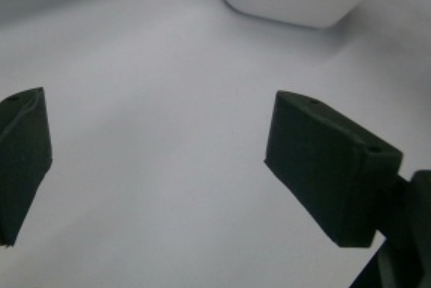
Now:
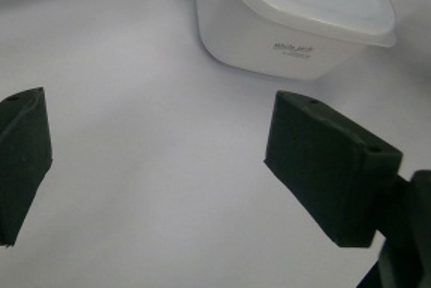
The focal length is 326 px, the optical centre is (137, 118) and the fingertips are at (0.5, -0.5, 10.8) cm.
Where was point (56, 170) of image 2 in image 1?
[57, 172]
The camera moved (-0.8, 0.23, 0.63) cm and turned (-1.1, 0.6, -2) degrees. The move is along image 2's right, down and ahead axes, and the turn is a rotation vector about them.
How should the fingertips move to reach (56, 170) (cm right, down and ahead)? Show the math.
Match in image 1: (57, 172)
Lens distortion: small
Without the rotation = (57, 172) rotated by (1.1, -0.6, 2) degrees = (52, 163)
Disparity in y = 163 - 170 = -7 px, too small to triangulate
Estimated depth ≈ 16.8 cm
Right of the camera = (x - centre x) × depth / focal length = (56 - 137) × 16.8 / 326 = -4.2 cm
Down from the camera = (y - centre y) × depth / focal length = (170 - 118) × 16.8 / 326 = 2.7 cm
From the fingertips = (right, down, depth) - fingertips = (-4.2, 2.7, 16.8) - (0.5, -0.5, 10.8) = (-4.7, 3.2, 6.0) cm
Between the fingers? no
